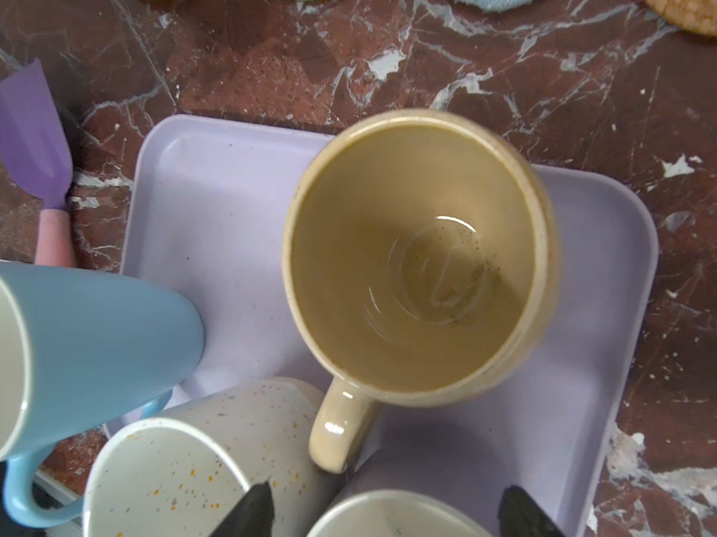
As the gripper's camera sees it, which way, up or down, to aim at the beige cup at column 420, row 262? Answer in a sentence.
Shift up.

Would the gripper still be short of the beige cup at column 420, row 262 after advancing 60 mm in the direction it points? Return a boolean.
True

how far sideways is the beige cup at column 420, row 262 from the tool tip
No need to be exact. Tell me briefly.
Around 23 mm right.

